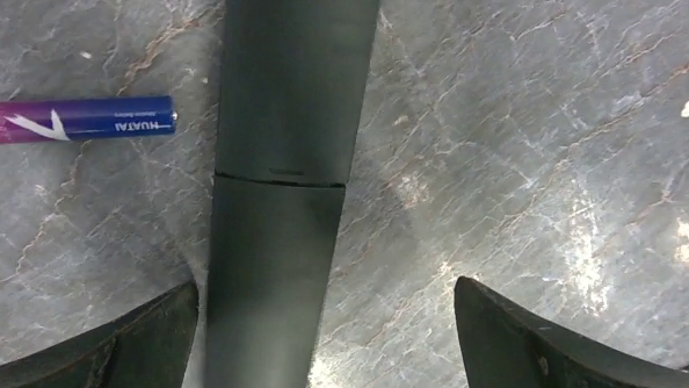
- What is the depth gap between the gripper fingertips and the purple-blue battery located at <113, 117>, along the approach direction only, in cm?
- 1.3cm
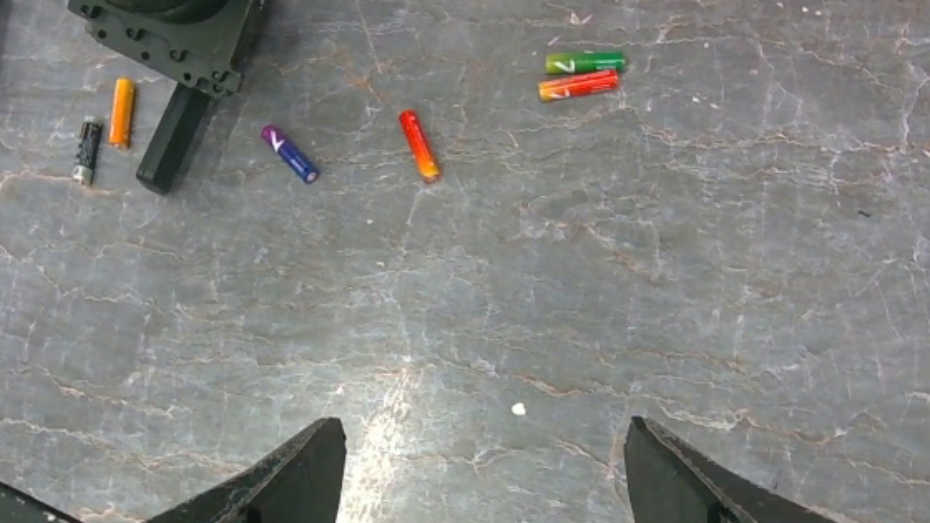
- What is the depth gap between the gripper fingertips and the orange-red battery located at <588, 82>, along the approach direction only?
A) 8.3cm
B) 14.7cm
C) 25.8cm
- C
